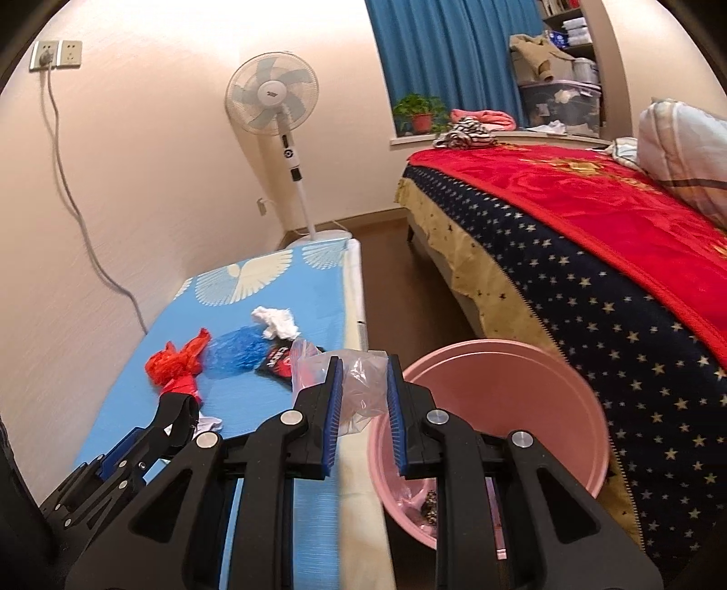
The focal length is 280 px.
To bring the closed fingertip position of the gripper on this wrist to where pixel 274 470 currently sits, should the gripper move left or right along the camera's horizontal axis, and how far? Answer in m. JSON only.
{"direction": "left", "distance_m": 0.023}

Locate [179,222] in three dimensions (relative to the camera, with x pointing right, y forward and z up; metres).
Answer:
(-0.524, 0.650, 0.217)

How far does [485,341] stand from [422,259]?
0.979 m

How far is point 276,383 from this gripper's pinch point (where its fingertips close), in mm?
228

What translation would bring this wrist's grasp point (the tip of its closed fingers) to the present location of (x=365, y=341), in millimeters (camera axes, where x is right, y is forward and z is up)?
(3, 233, -20)

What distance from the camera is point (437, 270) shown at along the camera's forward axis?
3.786 ft

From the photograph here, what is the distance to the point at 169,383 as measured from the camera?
315 mm

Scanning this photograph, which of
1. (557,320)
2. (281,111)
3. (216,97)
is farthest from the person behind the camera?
(281,111)

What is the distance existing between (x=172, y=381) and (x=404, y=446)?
38.3 cm

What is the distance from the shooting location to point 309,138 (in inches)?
53.55

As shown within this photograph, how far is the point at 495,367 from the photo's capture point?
317 millimetres

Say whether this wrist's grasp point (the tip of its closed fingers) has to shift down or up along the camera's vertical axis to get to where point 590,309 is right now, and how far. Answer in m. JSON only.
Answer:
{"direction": "up", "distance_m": 0.025}

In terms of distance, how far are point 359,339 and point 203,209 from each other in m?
0.771

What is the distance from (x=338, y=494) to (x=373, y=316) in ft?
2.666

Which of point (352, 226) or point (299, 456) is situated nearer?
point (299, 456)

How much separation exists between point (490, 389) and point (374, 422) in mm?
173

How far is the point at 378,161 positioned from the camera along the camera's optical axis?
1486 mm

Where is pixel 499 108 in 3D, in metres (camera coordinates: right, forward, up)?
(1.154, 1.751, 1.611)

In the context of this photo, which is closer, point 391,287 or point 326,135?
point 391,287

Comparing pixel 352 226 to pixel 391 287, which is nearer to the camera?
pixel 391 287

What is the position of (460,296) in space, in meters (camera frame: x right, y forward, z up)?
(0.239, 0.656, 0.005)

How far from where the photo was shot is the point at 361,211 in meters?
1.634

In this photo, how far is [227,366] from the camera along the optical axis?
34.4 centimetres

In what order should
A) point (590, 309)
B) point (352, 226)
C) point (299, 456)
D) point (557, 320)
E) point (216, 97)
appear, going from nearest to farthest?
1. point (299, 456)
2. point (590, 309)
3. point (557, 320)
4. point (216, 97)
5. point (352, 226)

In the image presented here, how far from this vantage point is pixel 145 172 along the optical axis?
1.616 ft

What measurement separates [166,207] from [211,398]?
1.887 feet

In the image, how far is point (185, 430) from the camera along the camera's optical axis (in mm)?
161
